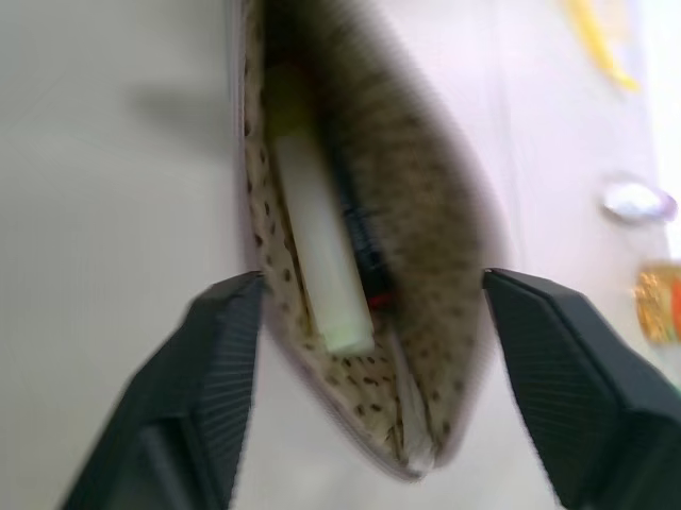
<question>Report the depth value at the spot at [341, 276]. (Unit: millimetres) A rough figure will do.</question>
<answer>194 millimetres</answer>
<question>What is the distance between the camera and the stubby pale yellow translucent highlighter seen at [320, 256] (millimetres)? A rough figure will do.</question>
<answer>192 millimetres</answer>
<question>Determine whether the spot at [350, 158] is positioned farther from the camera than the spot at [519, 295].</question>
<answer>Yes</answer>
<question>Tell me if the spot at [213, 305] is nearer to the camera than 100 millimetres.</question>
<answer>Yes</answer>
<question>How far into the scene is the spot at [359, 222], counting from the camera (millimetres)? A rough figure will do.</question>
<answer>204 millimetres</answer>
